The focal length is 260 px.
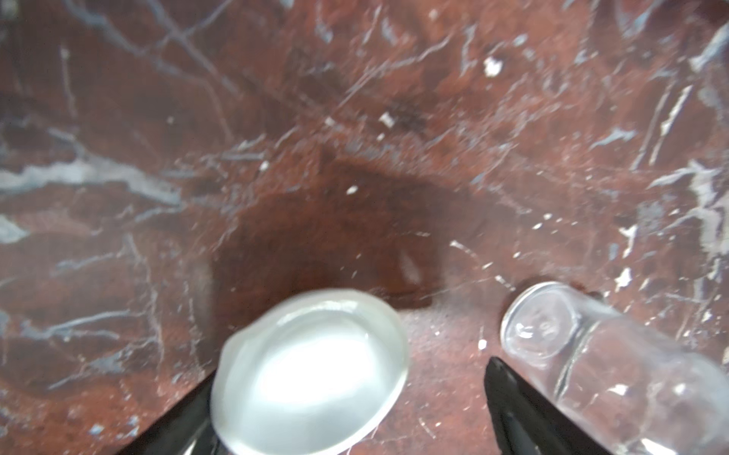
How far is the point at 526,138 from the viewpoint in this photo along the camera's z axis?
101 millimetres

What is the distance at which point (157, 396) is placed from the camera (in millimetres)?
100

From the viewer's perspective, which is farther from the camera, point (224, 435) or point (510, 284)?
point (510, 284)

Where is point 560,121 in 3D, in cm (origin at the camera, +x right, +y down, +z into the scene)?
(7.9, -3.9, 10.2)

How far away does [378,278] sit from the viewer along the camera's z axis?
10.5 cm

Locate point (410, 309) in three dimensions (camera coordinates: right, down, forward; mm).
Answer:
(21, 34, 113)

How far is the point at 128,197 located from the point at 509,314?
158 mm

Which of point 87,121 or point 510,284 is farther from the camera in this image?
point 510,284

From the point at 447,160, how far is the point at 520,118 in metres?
0.032

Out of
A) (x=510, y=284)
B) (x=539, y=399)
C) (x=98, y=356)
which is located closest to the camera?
(x=539, y=399)

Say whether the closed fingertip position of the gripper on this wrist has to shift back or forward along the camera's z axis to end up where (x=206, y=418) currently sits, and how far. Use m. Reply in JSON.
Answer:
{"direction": "back", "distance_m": 0.020}

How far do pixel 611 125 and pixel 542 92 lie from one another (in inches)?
1.51

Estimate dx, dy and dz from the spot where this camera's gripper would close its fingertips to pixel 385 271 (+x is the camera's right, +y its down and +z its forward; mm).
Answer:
(10, -34, 11)

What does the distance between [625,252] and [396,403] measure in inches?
5.33

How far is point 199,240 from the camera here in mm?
88

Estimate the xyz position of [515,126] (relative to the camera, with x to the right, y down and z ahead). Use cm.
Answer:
(5.9, -3.6, 9.9)

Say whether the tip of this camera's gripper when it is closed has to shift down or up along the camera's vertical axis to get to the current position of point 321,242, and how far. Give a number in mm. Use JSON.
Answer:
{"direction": "up", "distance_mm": 45}

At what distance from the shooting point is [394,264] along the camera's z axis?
10.5 centimetres

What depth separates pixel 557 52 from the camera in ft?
0.309

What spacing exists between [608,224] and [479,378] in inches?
3.72

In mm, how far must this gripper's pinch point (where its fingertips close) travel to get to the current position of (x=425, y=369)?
45

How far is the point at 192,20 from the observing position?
72mm

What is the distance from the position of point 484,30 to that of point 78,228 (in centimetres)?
14.6

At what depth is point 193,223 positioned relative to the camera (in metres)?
0.086

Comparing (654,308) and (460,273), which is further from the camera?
(654,308)

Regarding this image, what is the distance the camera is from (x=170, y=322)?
0.306 feet

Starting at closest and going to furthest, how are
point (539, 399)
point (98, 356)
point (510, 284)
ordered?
point (539, 399)
point (98, 356)
point (510, 284)
